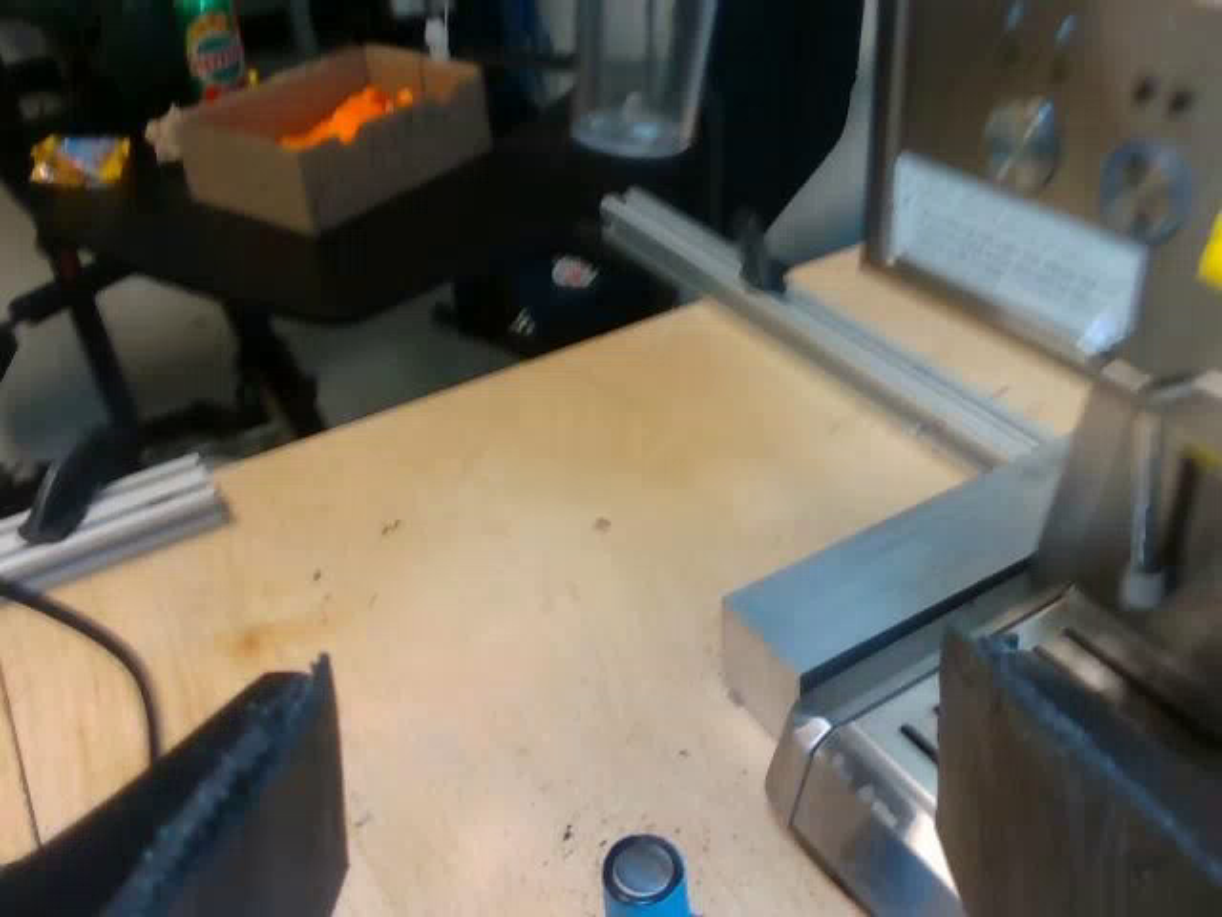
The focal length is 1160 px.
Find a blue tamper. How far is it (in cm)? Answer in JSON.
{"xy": [644, 875], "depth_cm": 34.3}
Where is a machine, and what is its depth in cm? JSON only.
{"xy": [1032, 172], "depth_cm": 25.2}
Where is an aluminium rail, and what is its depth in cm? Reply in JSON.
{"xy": [821, 325], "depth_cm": 67.4}
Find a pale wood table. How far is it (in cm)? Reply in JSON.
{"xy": [478, 497], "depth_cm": 60.5}
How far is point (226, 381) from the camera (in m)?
2.02
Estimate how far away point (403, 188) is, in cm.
110.0
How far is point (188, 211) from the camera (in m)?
1.09
